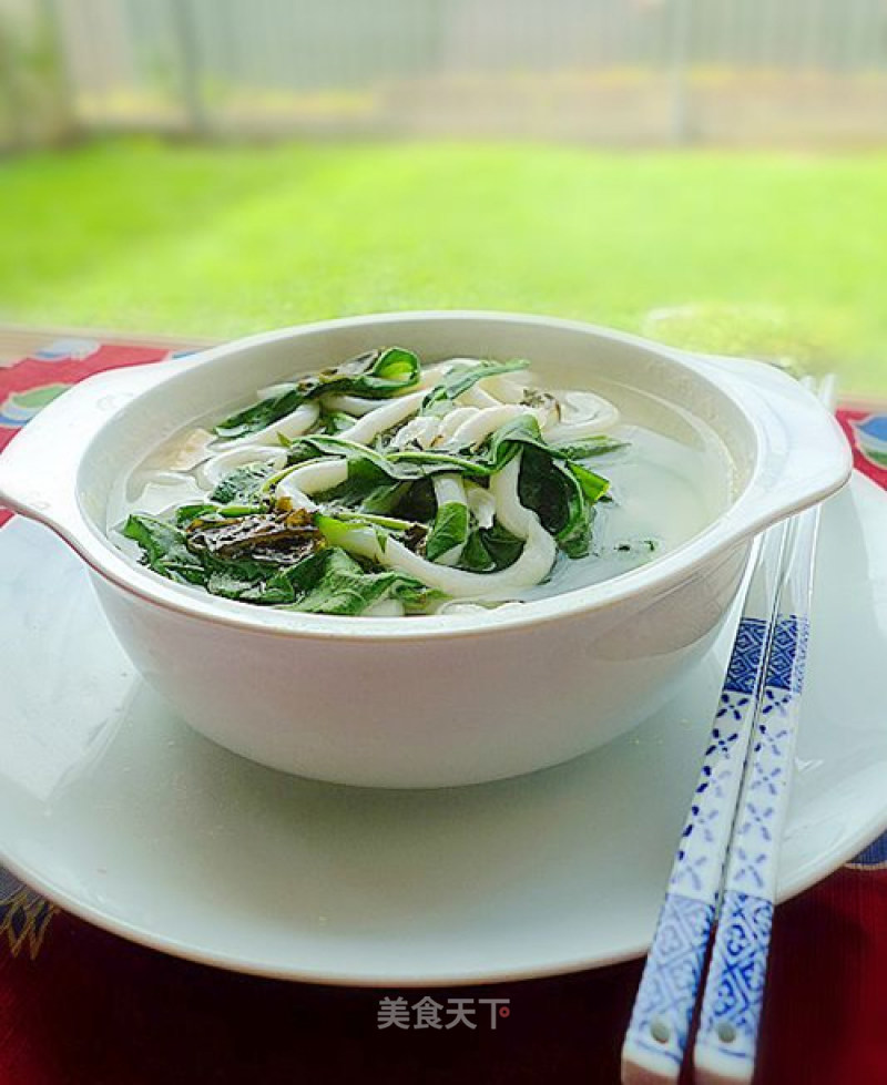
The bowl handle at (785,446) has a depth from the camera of 19.5 inches.
